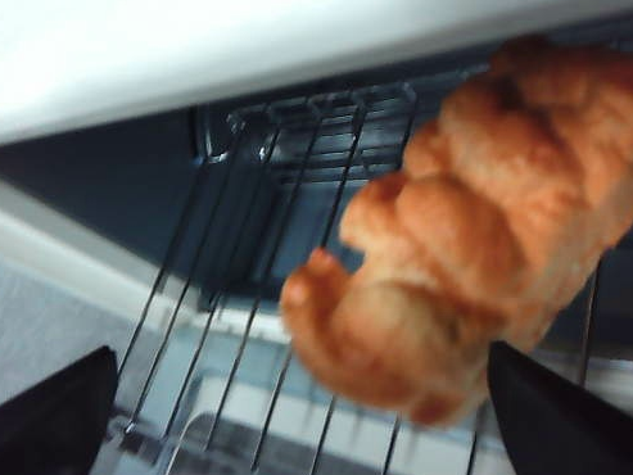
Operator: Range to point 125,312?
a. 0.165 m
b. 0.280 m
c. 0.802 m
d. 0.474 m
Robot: b
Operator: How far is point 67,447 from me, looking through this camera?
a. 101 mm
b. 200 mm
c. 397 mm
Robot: a
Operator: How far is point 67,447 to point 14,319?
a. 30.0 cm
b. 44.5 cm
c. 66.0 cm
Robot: b
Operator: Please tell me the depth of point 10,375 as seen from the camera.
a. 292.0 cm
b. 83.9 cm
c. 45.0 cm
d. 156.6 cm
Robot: c
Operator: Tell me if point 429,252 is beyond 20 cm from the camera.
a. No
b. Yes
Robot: a
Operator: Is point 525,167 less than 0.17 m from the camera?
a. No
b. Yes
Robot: b
